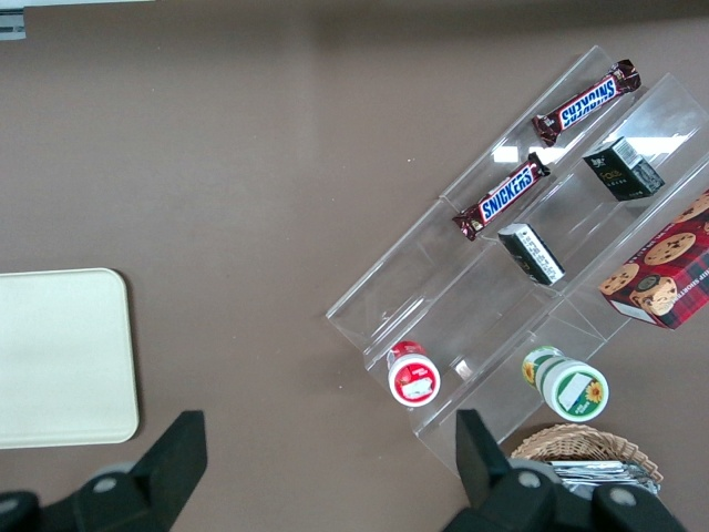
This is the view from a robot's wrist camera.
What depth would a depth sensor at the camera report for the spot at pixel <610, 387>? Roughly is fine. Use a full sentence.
The spot at pixel <610, 387> appears at a camera distance of 63 centimetres.
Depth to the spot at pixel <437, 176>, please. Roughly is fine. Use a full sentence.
The camera is separated from the spot at pixel <437, 176> by 62 centimetres.
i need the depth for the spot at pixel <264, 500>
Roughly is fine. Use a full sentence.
Judging by eye, the spot at pixel <264, 500> is 65 centimetres from the camera.
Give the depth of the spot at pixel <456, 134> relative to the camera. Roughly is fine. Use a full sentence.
In camera coordinates, the spot at pixel <456, 134> has a depth of 61 centimetres.
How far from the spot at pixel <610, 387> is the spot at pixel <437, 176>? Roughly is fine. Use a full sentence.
In the real scene, the spot at pixel <437, 176> and the spot at pixel <610, 387> are separated by 39 centimetres, point to point.
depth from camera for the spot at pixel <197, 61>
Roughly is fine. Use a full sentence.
Seen from the camera, the spot at pixel <197, 61> lies at a depth of 60 centimetres.
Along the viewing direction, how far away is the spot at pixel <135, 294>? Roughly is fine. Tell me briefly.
The spot at pixel <135, 294> sits 62 centimetres from the camera.
